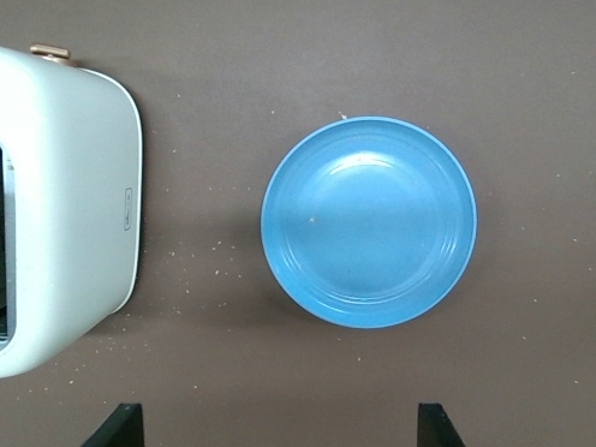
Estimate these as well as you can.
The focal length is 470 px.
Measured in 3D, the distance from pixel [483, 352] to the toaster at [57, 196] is 41.5 cm.
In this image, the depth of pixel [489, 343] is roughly 47.0 cm.
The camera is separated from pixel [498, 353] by 47.2 cm.
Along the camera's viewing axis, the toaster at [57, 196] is 30.3 cm out.
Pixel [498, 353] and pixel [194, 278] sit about 32.2 cm from each other.
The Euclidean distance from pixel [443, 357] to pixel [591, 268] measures 17.3 cm.
